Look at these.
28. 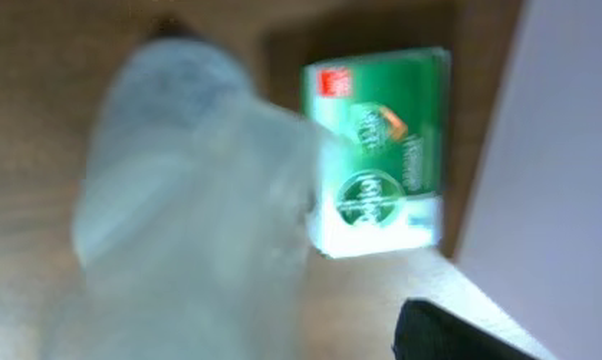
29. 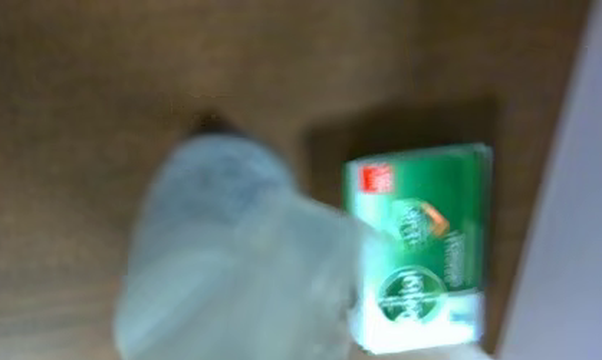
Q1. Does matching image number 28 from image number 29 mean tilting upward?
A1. no

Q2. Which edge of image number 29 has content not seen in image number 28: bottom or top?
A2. top

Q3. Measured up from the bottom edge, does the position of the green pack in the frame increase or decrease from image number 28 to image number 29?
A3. decrease

